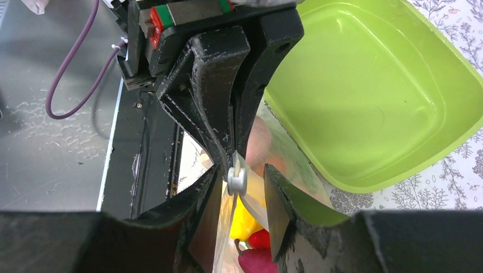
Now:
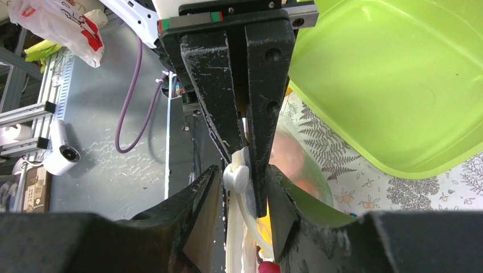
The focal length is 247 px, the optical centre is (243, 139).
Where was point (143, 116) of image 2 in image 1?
[90, 83]
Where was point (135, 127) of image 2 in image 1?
[79, 93]
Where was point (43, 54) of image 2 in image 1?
out of view
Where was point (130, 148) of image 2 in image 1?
[66, 115]
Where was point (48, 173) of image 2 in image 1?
out of view
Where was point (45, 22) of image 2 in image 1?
out of view
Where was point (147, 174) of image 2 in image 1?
[85, 148]
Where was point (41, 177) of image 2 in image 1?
out of view
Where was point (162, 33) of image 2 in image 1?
moved
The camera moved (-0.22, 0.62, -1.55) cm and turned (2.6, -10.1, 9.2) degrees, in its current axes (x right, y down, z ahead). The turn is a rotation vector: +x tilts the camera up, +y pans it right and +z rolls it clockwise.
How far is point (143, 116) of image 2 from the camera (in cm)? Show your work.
Same point in image 1: (90, 83)
Lens distortion: small
With the camera's turn undone = (90, 83) rotated by (-2.6, 10.1, -9.2) degrees = (140, 118)
Shift in x = 140 - 143 = -3 px, too small to triangulate
Depth: about 57.9 cm
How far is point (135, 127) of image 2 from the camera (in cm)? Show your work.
Same point in image 1: (79, 93)
Lens distortion: small
With the camera's turn undone = (79, 93) rotated by (-2.6, 10.1, -9.2) degrees = (132, 129)
Shift in x = 132 - 135 = -3 px, too small to triangulate
Depth: about 57.8 cm
